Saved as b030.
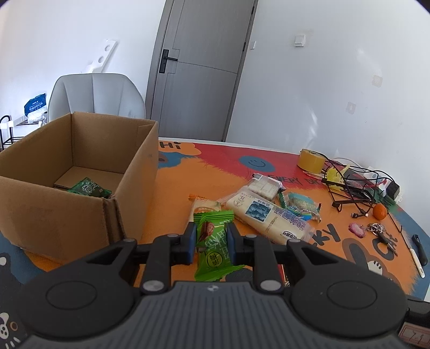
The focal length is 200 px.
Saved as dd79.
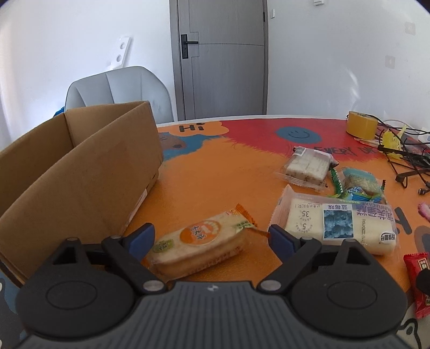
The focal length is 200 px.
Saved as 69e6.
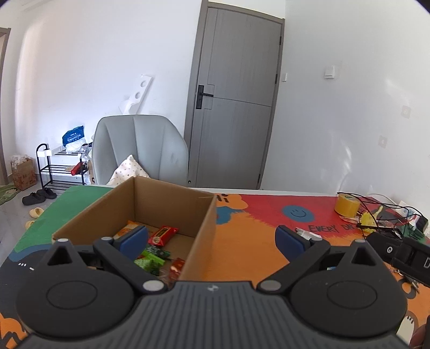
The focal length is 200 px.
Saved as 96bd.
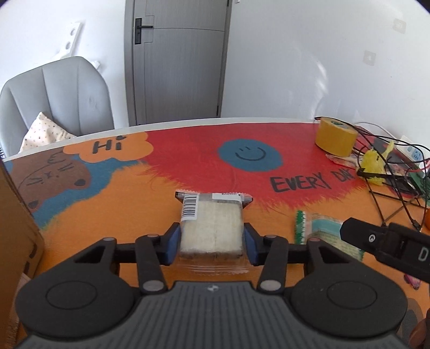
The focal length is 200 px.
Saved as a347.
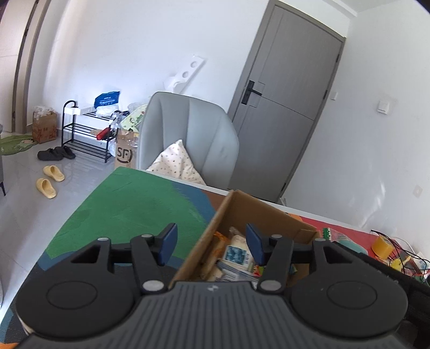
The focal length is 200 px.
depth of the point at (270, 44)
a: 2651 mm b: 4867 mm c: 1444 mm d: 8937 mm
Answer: c
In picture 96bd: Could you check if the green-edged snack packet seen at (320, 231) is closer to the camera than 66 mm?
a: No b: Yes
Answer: a
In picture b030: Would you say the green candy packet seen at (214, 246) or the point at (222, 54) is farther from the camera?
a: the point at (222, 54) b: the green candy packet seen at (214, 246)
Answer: a
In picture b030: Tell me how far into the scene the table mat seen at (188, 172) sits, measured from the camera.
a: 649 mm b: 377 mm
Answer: b
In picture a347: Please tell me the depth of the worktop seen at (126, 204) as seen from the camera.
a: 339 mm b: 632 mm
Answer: a
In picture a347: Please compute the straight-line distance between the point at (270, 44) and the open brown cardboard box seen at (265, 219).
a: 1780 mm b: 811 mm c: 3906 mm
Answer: a
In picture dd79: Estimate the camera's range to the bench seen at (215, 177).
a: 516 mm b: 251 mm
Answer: b
